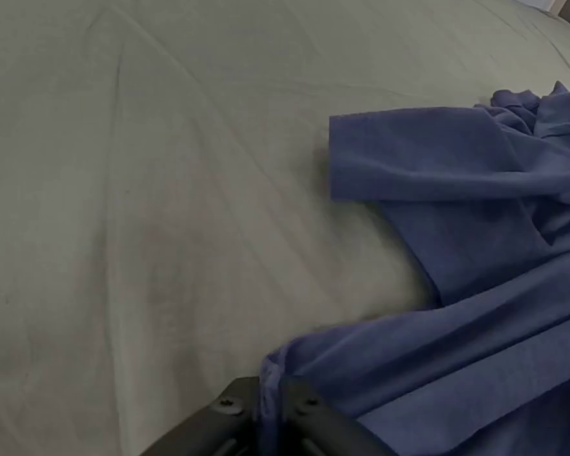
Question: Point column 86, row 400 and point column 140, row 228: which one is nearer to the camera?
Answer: Point column 86, row 400

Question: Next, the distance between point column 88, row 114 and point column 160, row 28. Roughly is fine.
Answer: 9 centimetres

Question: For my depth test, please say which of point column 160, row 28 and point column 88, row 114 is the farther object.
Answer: Point column 160, row 28

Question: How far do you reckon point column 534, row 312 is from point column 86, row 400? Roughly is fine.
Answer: 18 centimetres

